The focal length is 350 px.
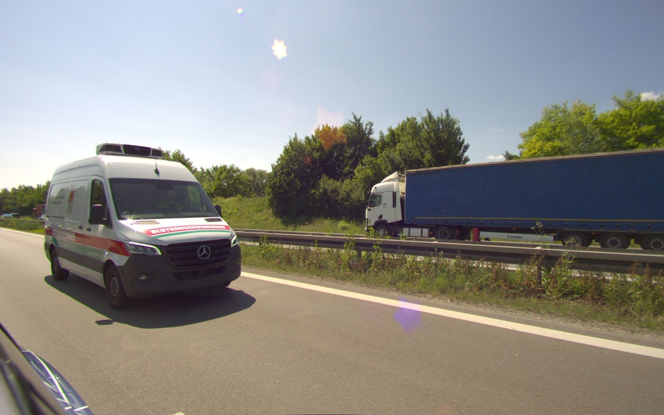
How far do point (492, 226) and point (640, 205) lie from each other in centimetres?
538

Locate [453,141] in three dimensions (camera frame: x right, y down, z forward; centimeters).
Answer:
(1159, -576, 3166)

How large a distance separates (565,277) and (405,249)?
296 centimetres

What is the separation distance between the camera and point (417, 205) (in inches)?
759

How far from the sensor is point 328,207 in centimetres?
3933

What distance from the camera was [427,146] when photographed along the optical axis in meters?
31.6

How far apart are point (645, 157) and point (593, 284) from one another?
1142cm

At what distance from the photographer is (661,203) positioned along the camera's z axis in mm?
12892

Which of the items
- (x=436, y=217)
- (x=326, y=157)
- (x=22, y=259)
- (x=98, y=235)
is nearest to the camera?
(x=98, y=235)

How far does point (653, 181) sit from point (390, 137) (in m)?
31.4

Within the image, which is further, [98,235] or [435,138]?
[435,138]

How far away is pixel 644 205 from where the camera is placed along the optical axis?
13.2m

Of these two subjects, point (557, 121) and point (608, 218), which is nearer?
point (608, 218)

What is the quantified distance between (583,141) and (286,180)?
29.1 m

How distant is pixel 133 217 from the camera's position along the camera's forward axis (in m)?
7.78

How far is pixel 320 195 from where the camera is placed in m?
40.1

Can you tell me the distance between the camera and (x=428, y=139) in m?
31.0

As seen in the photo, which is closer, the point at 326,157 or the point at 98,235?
the point at 98,235

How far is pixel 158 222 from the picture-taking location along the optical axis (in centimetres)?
798

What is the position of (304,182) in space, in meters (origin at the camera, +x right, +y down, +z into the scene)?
(-2.66, -2.76, 41.64)

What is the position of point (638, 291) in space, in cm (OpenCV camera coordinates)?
(498, 133, 552)

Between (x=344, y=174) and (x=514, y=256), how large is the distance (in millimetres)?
38627

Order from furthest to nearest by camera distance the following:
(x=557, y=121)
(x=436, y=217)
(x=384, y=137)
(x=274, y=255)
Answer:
(x=384, y=137), (x=557, y=121), (x=436, y=217), (x=274, y=255)
